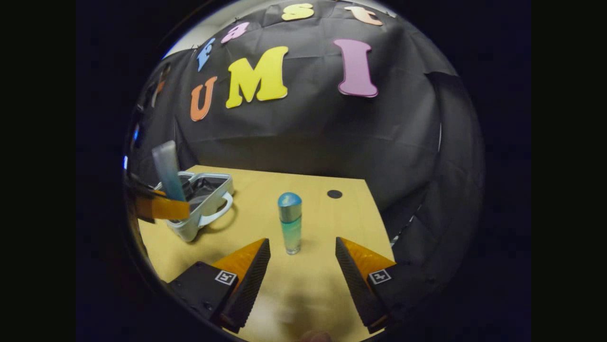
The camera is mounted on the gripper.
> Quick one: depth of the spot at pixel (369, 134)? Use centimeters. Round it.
That's 59 centimeters.
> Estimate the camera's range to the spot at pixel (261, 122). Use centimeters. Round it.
Close to 64 centimeters.
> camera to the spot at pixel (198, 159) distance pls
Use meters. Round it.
The depth is 0.78 meters.
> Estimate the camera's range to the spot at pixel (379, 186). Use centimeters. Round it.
That's 71 centimeters.
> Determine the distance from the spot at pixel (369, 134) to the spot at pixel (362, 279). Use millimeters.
658 millimeters or so.
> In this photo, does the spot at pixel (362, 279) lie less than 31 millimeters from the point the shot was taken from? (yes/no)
no
